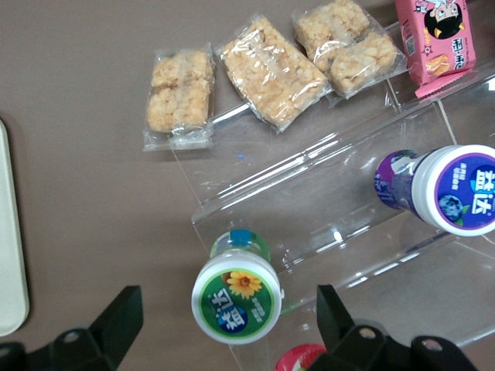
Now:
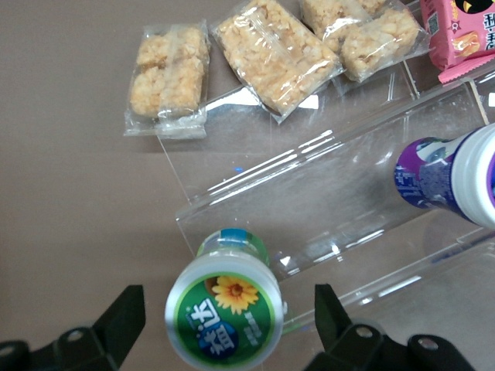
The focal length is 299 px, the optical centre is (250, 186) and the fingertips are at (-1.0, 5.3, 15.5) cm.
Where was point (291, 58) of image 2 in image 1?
[286, 78]
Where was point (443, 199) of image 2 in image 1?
[408, 206]
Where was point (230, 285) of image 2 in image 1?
[240, 277]
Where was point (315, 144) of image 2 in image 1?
[309, 154]
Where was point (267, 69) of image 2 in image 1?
[265, 88]
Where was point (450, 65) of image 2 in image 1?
[425, 82]
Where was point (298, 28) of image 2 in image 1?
[292, 51]
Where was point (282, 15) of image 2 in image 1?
[278, 40]
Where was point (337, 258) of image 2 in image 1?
[329, 251]
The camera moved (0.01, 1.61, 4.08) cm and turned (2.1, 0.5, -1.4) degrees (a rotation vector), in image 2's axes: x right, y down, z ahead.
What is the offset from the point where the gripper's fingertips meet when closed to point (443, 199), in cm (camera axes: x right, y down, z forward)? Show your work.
In image 1: (408, 206)
Lens distortion: small
With the camera's turn undone = (408, 206) rotated by (-2.1, -0.5, 1.4) degrees = (405, 221)
Disparity in x = 405 - 443 = -38 px
Pixels from centre = 405 - 250 = 155 px
Depth = (focal length * move right - pixels from centre * move ahead) / disparity = (299 * 0.01 - 155 * 4.08) / (-38) = (2.99 - 632.4) / (-38) = -629.41 / (-38) = 16.6 cm
Right of the camera = (x - centre x) * depth / focal length = (443 - 250) * 16.6 / 299 = 10.7 cm
Down from the camera = (y - centre y) * depth / focal length = (199 - 186) * 16.6 / 299 = 0.7 cm
Offset = (right, down, depth) - fingertips = (10.7, 0.7, 16.6) - (-1.0, 5.3, 15.5) = (11.7, -4.6, 1.1) cm
If I closed now, would that point be between the fingertips? no
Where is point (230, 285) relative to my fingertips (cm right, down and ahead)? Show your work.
In image 1: (240, 277)
Lens distortion: small
With the camera's turn undone = (240, 277) rotated by (-2.1, -0.5, 1.4) degrees = (235, 289)
Disparity in x = 235 - 230 = 5 px, too small to triangulate
Depth: about 13.2 cm
Right of the camera = (x - centre x) * depth / focal length = (230 - 250) * 13.2 / 299 = -0.9 cm
Down from the camera = (y - centre y) * depth / focal length = (285 - 186) * 13.2 / 299 = 4.4 cm
Offset = (right, down, depth) - fingertips = (-0.9, 4.4, 13.2) - (-1.0, 5.3, 15.5) = (0.1, -0.9, -2.3) cm
If I closed now, would that point be between the fingertips? maybe
